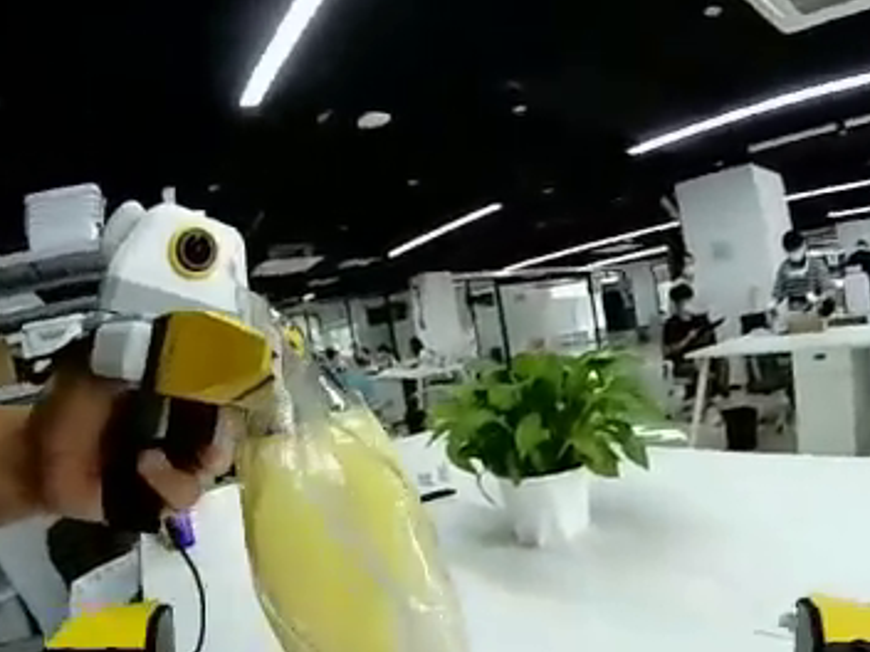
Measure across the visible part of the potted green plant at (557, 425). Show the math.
Physical span ≈ 27.7 cm
Edge pixels: (496, 479), (626, 365)
Span in the image = √((626 − 496)² + (479 − 365)²) = 173 px
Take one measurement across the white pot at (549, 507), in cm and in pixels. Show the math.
Physical span ≈ 12.9 cm
Edge pixels: (510, 517), (587, 503)
Span in the image = √((587 − 510)² + (517 − 503)²) = 78 px
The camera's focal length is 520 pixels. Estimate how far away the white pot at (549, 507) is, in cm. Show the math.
Depth = focal length × physical span / span in the image = 520 × 12.9 / 78 = 86.0 cm
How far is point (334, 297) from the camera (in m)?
5.751
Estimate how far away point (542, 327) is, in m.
5.691
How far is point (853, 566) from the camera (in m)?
0.517
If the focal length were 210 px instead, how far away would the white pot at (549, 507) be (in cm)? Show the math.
Depth = focal length × physical span / span in the image = 210 × 12.9 / 78 = 34.7 cm
